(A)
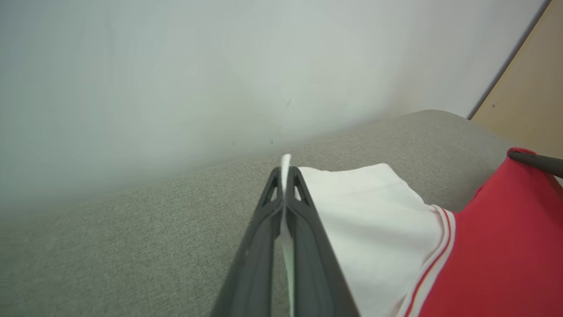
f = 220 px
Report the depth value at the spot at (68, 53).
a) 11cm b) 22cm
b
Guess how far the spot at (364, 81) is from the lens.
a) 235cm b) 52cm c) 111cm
b
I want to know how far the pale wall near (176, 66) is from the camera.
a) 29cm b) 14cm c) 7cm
a
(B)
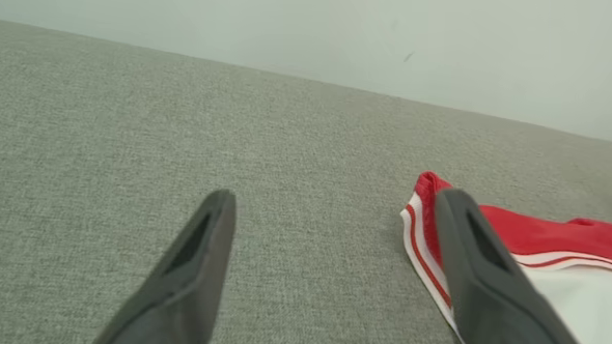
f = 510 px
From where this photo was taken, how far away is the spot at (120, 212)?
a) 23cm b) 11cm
a
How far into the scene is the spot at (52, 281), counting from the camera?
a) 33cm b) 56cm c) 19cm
c
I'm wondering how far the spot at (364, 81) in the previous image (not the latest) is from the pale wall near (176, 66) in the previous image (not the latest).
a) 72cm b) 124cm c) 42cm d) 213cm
c
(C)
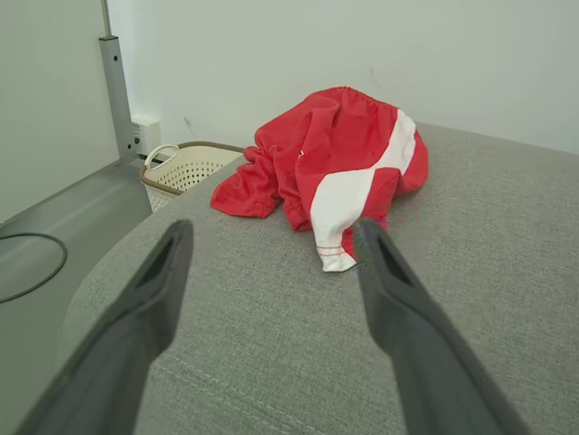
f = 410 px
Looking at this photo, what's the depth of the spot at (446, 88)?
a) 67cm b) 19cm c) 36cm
a
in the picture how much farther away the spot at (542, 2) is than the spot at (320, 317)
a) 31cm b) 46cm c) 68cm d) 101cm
a
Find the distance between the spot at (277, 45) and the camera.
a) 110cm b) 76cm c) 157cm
b
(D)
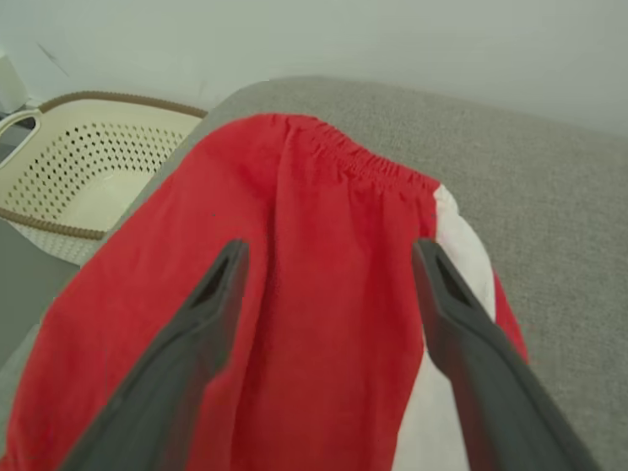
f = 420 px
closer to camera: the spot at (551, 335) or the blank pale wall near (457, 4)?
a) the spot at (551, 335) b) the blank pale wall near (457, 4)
a
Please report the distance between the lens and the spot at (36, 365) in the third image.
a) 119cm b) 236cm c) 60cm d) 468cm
c
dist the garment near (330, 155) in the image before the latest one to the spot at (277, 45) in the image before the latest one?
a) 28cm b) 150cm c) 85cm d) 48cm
d
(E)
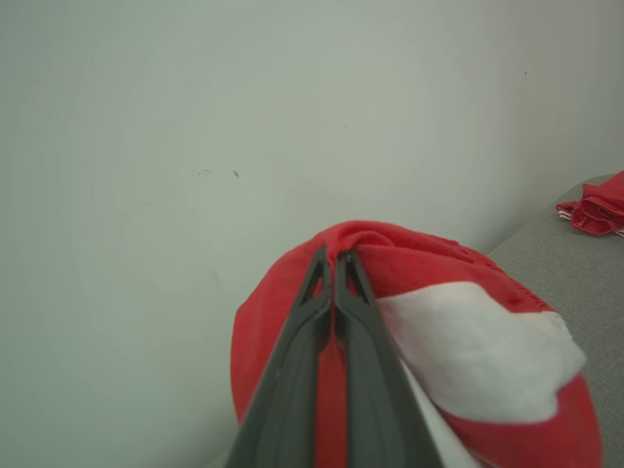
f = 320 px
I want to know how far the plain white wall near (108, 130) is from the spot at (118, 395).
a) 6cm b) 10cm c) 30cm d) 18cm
c
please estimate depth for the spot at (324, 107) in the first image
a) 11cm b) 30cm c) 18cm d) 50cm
d
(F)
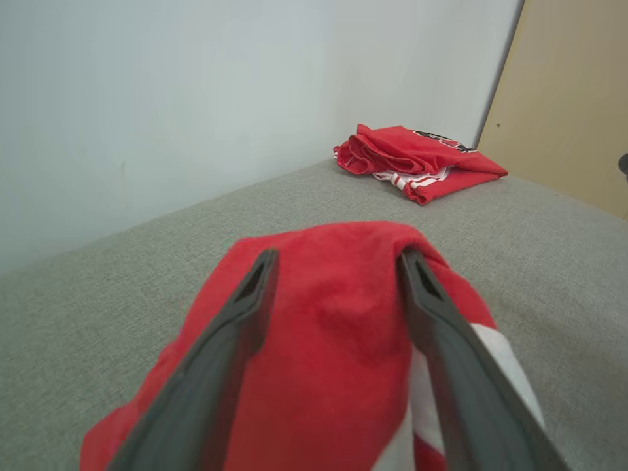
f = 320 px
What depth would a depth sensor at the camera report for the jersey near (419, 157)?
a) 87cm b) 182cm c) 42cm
c
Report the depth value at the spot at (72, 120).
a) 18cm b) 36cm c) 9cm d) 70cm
b
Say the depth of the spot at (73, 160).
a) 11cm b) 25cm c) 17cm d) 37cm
d
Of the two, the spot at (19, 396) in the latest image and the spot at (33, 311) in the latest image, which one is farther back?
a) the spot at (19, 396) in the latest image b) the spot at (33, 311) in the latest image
b
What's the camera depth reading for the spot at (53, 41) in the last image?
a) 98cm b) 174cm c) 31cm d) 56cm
c
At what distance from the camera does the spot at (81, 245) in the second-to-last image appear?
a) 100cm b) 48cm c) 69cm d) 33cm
d
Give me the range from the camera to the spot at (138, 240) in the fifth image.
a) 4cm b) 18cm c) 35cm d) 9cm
c
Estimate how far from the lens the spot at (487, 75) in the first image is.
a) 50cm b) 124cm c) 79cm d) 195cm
c
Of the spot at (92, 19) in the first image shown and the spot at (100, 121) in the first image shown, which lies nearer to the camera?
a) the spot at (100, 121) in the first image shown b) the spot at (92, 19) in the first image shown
b
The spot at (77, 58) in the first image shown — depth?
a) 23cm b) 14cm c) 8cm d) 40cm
a
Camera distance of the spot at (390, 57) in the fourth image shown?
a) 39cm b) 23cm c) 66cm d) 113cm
a
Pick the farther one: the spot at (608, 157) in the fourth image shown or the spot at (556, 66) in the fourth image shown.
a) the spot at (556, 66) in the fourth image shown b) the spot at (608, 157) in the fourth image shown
a
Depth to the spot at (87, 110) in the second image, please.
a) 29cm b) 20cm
a
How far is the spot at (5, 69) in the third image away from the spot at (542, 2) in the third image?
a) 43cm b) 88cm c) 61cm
b
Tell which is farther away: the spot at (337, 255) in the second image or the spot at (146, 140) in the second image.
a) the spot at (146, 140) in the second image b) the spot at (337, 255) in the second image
a
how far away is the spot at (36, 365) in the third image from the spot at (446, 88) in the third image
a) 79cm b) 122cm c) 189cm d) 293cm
a
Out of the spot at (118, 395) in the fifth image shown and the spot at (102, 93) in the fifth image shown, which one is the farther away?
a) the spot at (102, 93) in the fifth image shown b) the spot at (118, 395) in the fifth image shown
b
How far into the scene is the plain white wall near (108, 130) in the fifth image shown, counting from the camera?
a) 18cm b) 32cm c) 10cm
b
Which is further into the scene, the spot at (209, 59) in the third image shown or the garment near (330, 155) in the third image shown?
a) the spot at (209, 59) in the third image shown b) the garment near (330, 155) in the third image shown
a
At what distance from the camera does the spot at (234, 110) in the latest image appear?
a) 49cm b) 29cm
a
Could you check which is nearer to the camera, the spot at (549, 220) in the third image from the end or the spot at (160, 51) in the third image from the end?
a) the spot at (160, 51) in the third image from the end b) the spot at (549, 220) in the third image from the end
b
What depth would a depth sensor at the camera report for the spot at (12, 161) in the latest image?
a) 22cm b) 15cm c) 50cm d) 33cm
d
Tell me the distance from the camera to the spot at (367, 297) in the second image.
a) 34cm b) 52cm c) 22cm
c
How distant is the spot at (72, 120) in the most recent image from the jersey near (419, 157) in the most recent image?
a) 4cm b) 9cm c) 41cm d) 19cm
c
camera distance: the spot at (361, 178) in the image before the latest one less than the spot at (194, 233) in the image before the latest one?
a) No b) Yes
a
